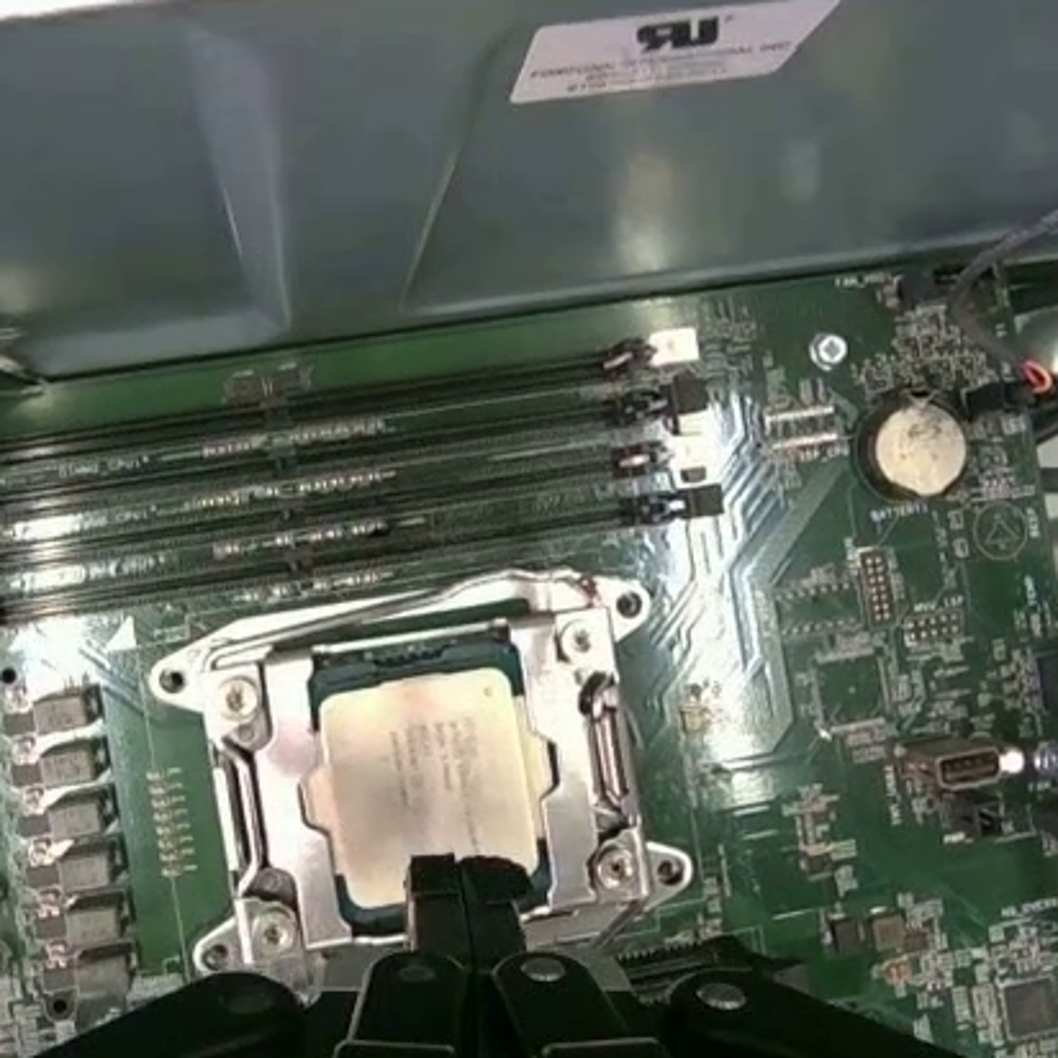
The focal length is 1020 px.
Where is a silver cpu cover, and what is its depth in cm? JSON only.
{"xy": [468, 758], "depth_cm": 20.1}
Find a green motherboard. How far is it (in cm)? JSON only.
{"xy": [841, 553], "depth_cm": 21.7}
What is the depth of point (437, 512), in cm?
20.9
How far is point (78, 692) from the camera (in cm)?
19.9
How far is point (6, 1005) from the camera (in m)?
0.200
